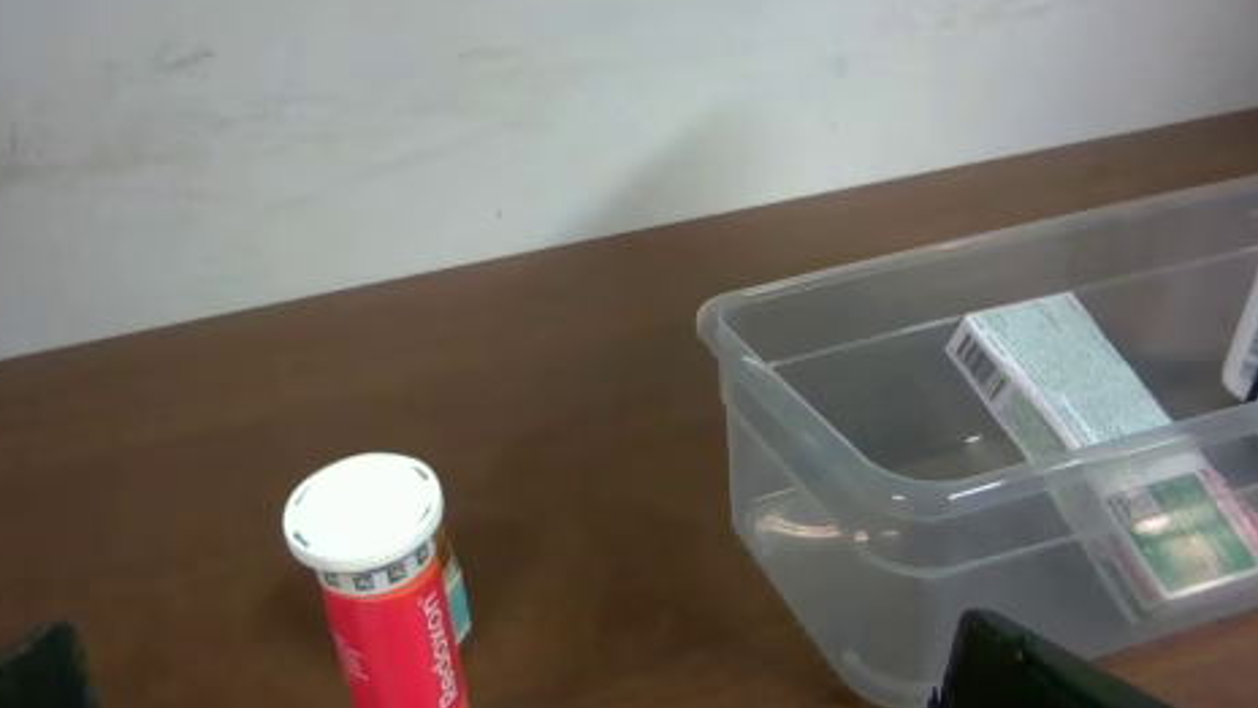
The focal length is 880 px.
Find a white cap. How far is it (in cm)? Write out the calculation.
Position in the image: (364, 511)
Endpoints: (289, 536), (438, 487)
Size in the image = √((438 - 289)² + (536 - 487)²) = 157 px
Real size ≈ 3.2 cm
Depth = focal length · real size / size in the image = 880 · 3.2 / 157 = 17.9 cm
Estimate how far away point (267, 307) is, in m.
0.616
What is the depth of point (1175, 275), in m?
0.380
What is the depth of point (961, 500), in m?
0.228
